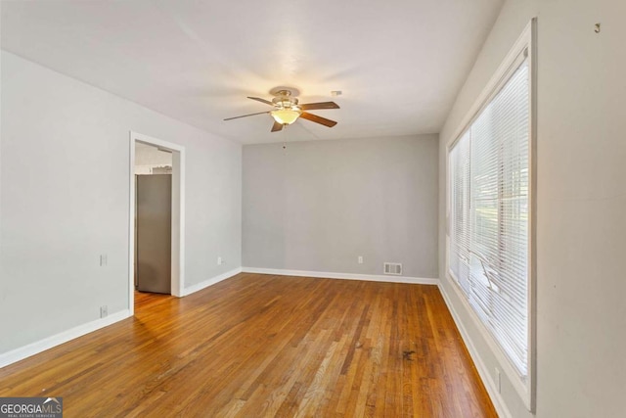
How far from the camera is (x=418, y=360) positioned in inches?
102

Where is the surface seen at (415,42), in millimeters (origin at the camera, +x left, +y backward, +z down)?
(-784, -2268, -1276)

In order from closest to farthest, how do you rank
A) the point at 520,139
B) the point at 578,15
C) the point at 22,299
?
the point at 578,15 → the point at 520,139 → the point at 22,299

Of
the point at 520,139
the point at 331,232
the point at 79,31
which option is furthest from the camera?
the point at 331,232

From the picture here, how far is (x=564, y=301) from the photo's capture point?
45.3 inches

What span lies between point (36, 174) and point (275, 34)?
2473mm

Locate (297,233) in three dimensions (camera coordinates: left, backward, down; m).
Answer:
(0.30, -5.82, 0.48)

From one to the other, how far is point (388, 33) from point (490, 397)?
267 centimetres

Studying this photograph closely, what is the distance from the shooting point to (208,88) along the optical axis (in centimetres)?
316

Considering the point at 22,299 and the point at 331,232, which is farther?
the point at 331,232

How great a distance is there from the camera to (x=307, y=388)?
2195 mm

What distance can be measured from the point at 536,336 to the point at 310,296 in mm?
3387

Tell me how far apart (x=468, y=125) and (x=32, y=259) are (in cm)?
422

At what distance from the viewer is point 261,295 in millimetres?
4539

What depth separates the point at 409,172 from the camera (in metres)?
5.25

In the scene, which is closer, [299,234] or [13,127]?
[13,127]

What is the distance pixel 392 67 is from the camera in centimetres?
266

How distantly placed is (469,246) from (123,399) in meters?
3.15

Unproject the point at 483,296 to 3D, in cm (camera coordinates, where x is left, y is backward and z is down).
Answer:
(-139, -240, 71)

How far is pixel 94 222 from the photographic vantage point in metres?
3.19

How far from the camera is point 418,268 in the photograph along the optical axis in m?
5.23

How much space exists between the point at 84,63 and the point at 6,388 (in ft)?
8.73
